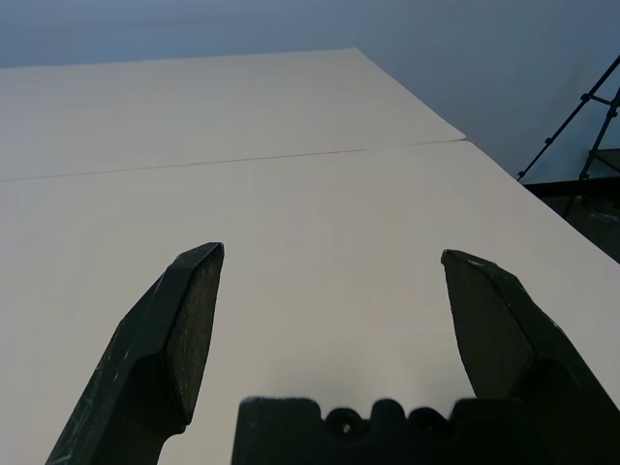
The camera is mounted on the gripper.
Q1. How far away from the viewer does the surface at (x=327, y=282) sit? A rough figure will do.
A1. Close to 26 cm.

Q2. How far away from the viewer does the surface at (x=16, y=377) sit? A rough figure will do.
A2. Close to 21 cm.

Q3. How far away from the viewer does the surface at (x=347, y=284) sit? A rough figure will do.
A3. Close to 26 cm.

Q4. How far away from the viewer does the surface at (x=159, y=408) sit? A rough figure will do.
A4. Close to 7 cm.

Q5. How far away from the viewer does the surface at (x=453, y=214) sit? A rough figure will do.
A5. Close to 32 cm.

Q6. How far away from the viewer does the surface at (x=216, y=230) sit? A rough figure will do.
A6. Close to 32 cm.

